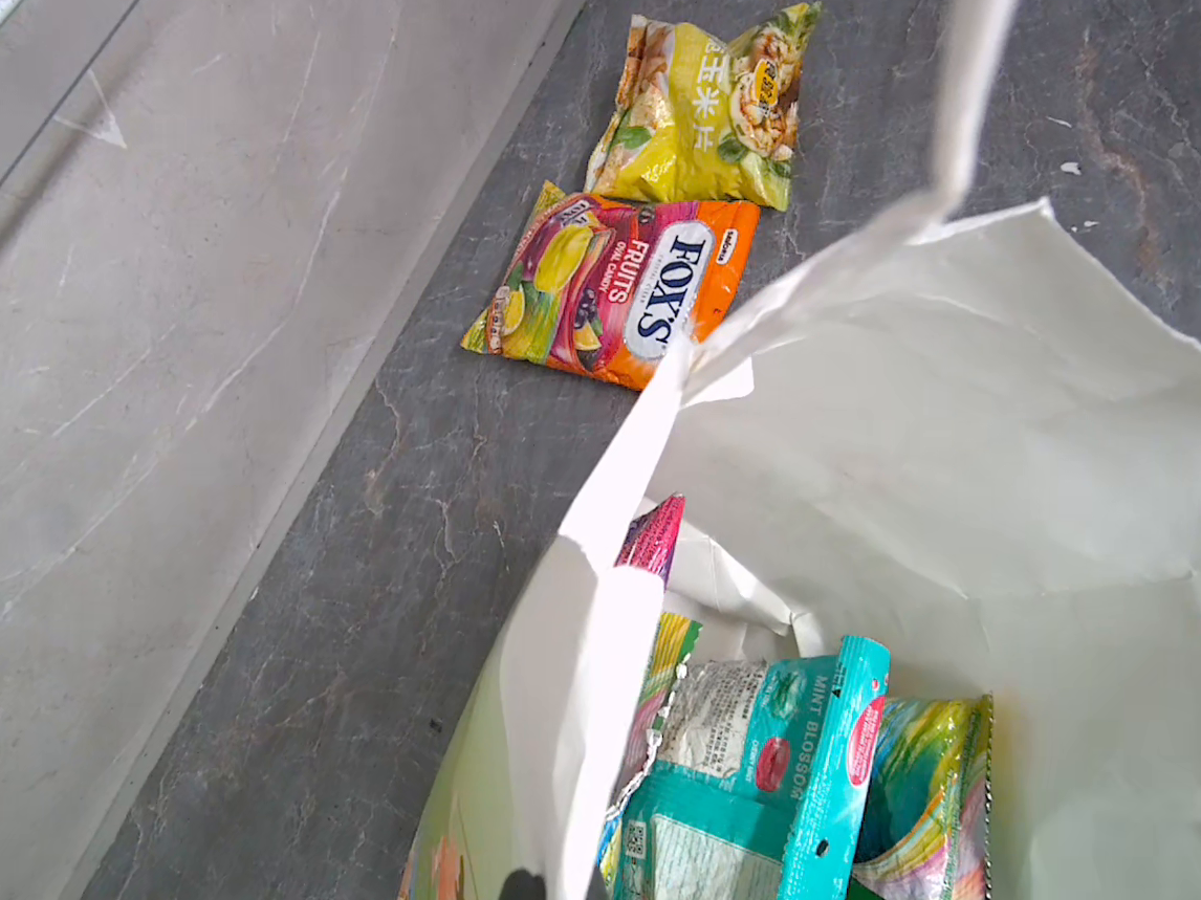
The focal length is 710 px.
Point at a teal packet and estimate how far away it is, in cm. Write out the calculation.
Location: (740, 827)
Endpoints: (622, 837), (846, 885)
Apparent size = √((846 − 622)² + (885 − 837)²) = 229 px
True size ≈ 7.9 cm
Distance from the camera = focal length × true size ÷ apparent size = 710 × 7.9 ÷ 229 = 24.5 cm
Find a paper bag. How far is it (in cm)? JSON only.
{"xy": [978, 474], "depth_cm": 18.4}
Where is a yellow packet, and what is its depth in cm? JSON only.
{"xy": [705, 119], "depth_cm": 43.5}
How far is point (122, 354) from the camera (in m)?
0.400
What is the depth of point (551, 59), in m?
0.583
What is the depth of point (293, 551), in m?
0.480
